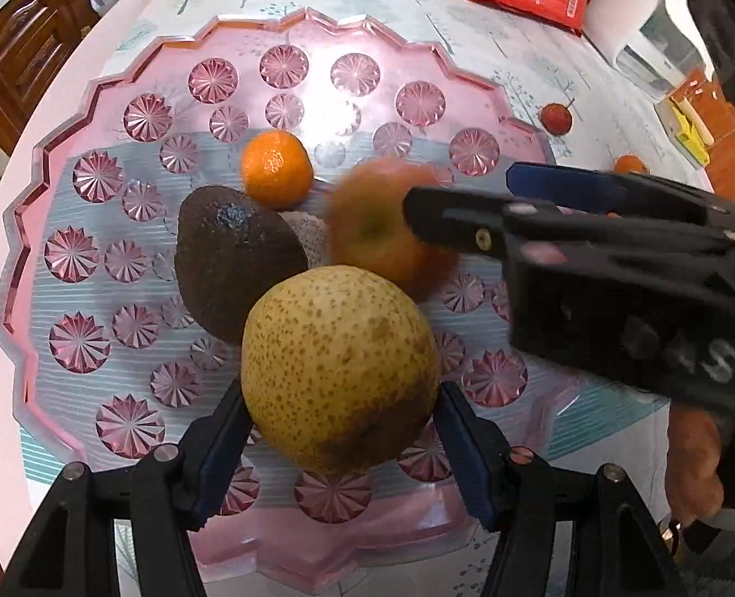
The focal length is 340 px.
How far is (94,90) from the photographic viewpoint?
0.11 metres

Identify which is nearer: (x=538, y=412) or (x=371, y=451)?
(x=371, y=451)

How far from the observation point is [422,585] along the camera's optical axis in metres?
0.15

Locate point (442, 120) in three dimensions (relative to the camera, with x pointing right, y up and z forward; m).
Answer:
(0.045, 0.103, 0.175)

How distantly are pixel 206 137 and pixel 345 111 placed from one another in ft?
0.27

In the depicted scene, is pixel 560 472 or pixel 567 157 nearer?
pixel 560 472

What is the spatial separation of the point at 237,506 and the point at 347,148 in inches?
7.46

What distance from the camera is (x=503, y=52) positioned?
0.30 m

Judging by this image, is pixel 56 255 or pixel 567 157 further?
pixel 567 157

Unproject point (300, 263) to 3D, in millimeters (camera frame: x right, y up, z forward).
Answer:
(-28, 14, 138)

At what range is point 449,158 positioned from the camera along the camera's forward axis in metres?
0.18

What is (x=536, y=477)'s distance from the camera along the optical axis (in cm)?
6.5

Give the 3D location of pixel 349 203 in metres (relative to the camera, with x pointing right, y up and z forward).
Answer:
(-0.007, 0.037, 0.127)

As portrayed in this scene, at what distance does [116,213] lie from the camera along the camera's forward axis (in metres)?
0.13

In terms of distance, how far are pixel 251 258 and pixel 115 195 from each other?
3.65 inches

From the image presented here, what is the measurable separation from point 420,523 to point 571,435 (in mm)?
157

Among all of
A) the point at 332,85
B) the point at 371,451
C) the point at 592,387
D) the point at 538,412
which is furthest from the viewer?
the point at 592,387

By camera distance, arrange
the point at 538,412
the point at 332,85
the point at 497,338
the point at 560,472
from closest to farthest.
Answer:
the point at 560,472
the point at 538,412
the point at 497,338
the point at 332,85

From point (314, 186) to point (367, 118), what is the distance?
53 millimetres

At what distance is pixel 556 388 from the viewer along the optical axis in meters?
0.12

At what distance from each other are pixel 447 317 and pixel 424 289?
0.04 meters

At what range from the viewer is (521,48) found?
1.038ft

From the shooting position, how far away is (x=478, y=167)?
17.4cm
